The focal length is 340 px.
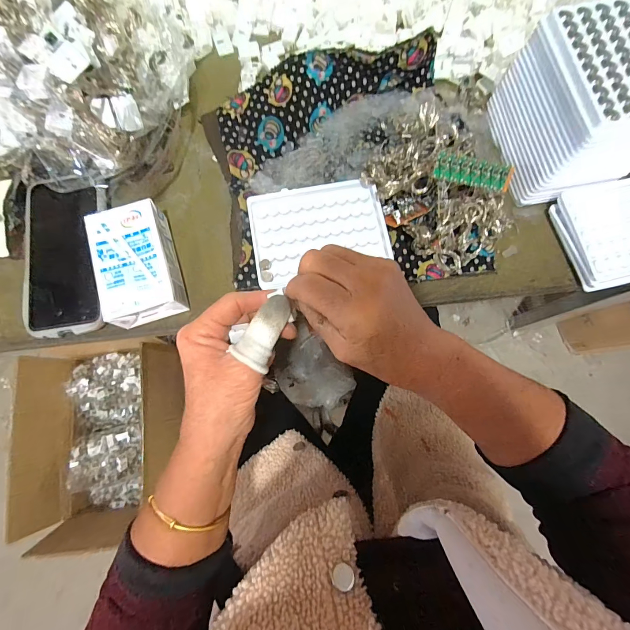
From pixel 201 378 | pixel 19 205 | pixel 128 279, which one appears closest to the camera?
pixel 201 378

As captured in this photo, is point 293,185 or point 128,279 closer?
point 128,279

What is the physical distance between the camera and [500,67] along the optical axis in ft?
1.196

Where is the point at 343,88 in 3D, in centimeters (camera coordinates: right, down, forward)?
(3.1, -24.6, 36.6)

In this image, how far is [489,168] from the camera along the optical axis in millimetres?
298

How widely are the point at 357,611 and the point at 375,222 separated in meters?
0.310

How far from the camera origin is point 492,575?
0.628 feet

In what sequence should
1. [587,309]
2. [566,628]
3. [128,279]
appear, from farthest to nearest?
[587,309] > [128,279] > [566,628]

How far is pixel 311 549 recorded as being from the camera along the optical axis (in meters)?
0.245

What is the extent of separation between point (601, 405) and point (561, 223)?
1.012 meters

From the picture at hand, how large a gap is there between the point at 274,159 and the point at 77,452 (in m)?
0.804

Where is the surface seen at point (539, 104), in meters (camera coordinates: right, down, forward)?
(0.211, -0.198, 0.316)

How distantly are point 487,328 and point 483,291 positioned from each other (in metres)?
0.780

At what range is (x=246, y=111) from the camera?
0.372m

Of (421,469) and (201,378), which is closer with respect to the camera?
(201,378)

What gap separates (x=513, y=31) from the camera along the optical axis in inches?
13.97

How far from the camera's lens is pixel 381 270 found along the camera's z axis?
21.4 cm

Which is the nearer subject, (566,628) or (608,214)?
(566,628)

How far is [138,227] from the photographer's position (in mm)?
319

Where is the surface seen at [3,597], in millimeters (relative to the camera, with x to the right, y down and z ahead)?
(-882, 799, 953)

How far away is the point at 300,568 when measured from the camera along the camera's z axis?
0.238 meters

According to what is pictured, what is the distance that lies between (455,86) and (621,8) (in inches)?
5.68

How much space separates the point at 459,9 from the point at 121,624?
0.657 metres
